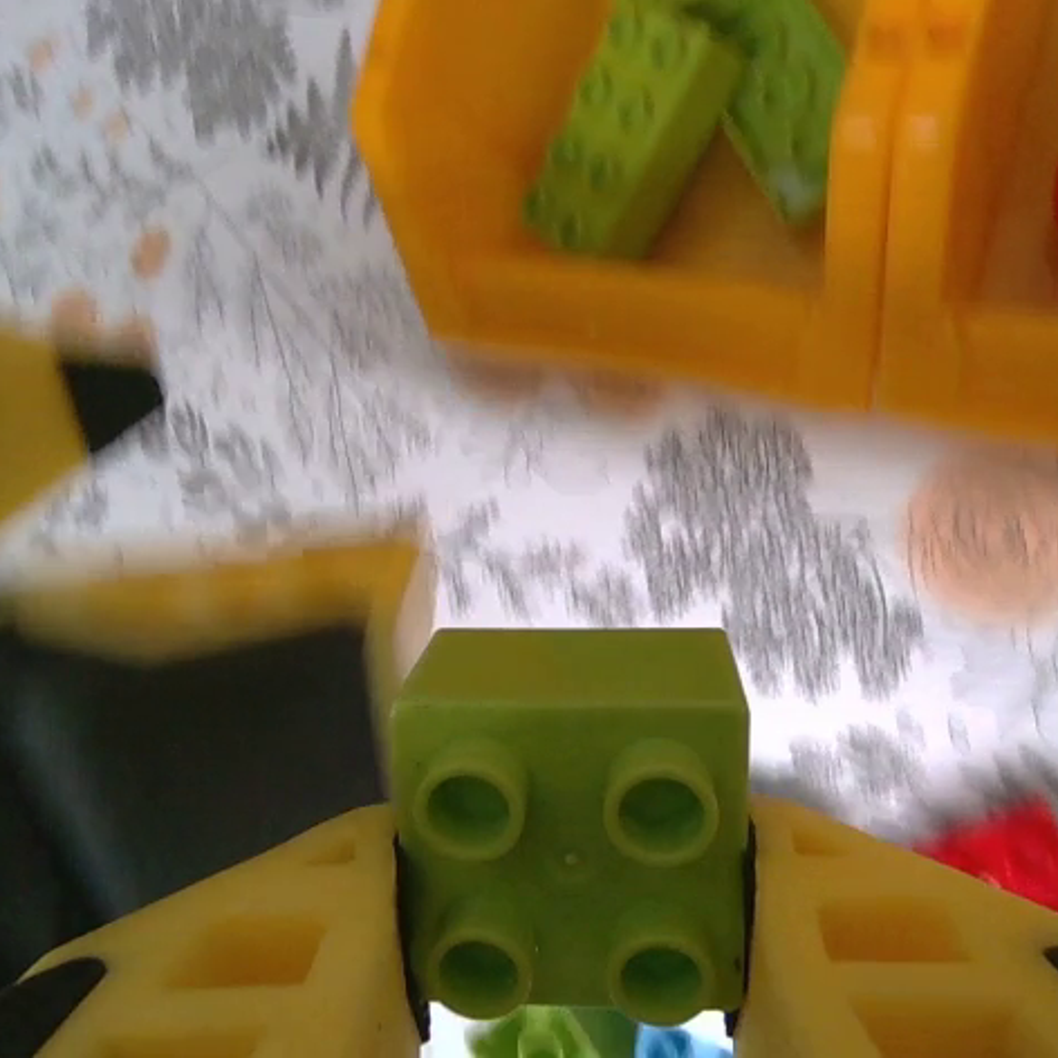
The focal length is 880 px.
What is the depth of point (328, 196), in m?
0.31
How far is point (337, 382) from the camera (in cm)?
29.7
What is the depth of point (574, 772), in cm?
8.3
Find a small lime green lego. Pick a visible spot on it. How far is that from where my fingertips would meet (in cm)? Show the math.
Where the fingertips would meet: pixel (571, 852), depth ≈ 9.3 cm
Small lime green lego: pixel (655, 88), depth ≈ 21.5 cm
Ahead = object depth - fingertip depth = 21.5 - 9.3 = 12.2 cm
Right of the fingertips ≈ 2.2 cm
Down from the fingertips ≈ -14.2 cm
Distance = sqrt(ahead^2 + right^2 + down^2) = sqrt(12.2^2 + 2.2^2 + (-14.2)^2) = 18.8 cm
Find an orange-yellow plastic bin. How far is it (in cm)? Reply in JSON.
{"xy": [756, 305], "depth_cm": 18.7}
